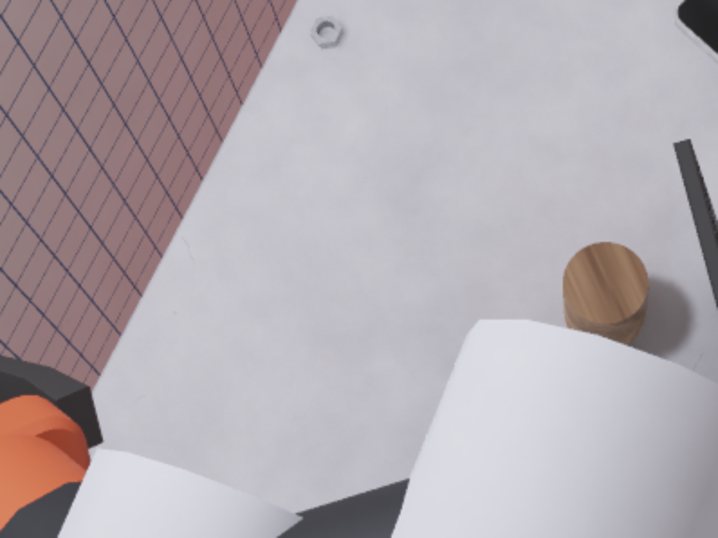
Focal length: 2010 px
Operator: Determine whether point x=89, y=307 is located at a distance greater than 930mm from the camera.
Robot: yes
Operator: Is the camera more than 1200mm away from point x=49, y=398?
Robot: no
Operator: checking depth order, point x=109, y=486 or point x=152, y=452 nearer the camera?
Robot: point x=109, y=486
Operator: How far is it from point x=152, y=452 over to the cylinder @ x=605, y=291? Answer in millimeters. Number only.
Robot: 263
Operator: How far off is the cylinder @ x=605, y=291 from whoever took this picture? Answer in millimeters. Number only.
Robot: 1043
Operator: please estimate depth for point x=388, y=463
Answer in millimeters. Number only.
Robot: 1082
